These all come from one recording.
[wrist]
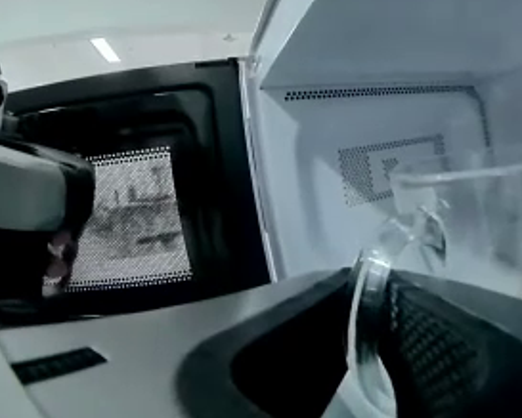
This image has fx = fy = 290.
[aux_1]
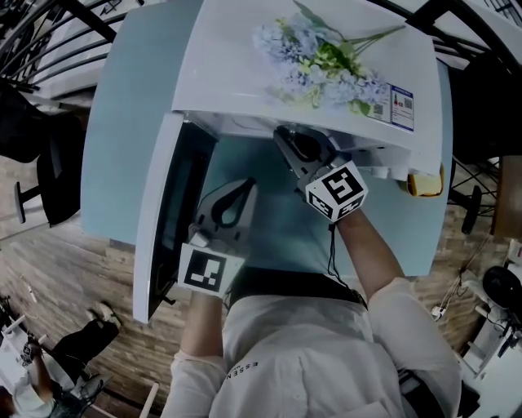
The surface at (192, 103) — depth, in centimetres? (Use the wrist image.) roughly 22.2 centimetres
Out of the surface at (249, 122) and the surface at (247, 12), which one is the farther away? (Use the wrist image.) the surface at (247, 12)
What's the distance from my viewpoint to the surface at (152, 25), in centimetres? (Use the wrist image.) roughly 227.8 centimetres
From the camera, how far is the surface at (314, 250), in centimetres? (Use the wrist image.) roughly 24.4 centimetres
